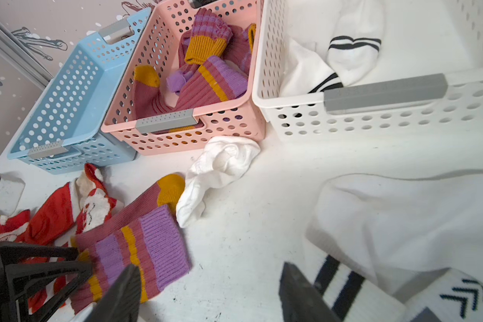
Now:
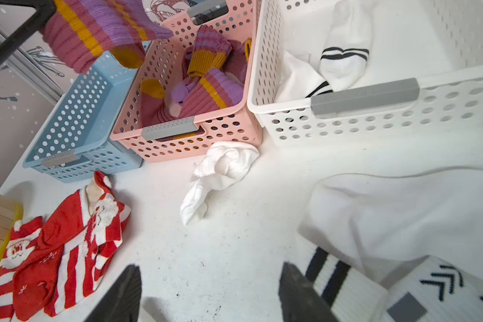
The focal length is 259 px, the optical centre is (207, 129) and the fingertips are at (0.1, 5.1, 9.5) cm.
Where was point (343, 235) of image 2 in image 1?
[355, 242]
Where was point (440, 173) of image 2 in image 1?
[460, 178]
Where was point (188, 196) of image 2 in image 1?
[185, 195]
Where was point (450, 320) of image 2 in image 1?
out of view
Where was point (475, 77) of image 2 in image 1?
out of view
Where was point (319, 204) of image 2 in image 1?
[328, 207]
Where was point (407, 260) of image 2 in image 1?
[425, 271]
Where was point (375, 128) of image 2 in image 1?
[390, 126]
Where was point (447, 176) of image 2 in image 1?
[468, 180]
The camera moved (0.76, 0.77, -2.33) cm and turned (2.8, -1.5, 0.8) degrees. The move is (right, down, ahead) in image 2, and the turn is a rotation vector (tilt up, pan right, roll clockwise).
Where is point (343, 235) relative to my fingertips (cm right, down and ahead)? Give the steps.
Match in image 1: (355, 242)
Lens distortion: small
Without the rotation = (355, 242) rotated by (-2.8, 1.5, -0.8) degrees = (369, 257)
Shift in x = 369 - 343 = 26 px
Pixels from centre = 369 - 207 = 162 px
Depth = (focal length * move right - pixels from centre * move ahead) / shift = (259 * 0.76 - 162 * (-2.33)) / 26 = (196.84 - (-377.46)) / 26 = 574.3 / 26 = 22.1 cm
Right of the camera: about 11.6 cm
Down from the camera: about 8.5 cm
Offset = (right, down, depth) - fingertips = (11.6, 8.5, 22.1) - (0.1, 5.1, 9.5) = (11.5, 3.4, 12.6) cm
Would the fingertips close on that exact spot? no
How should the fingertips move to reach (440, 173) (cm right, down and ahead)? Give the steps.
Match in image 1: (460, 178)
Lens distortion: small
Without the rotation = (460, 178) rotated by (-2.8, 1.5, -0.8) degrees = (477, 189)
Shift in x = 477 - 440 = 37 px
Pixels from centre = 477 - 207 = 270 px
Depth = (focal length * move right - pixels from centre * move ahead) / shift = (259 * 0.76 - 270 * (-2.33)) / 37 = (196.84 - (-629.1)) / 37 = 825.94 / 37 = 22.3 cm
Right of the camera: about 20.1 cm
Down from the camera: about 3.6 cm
Offset = (right, down, depth) - fingertips = (20.1, 3.6, 22.3) - (0.1, 5.1, 9.5) = (20.0, -1.5, 12.8) cm
Would the fingertips close on that exact spot? no
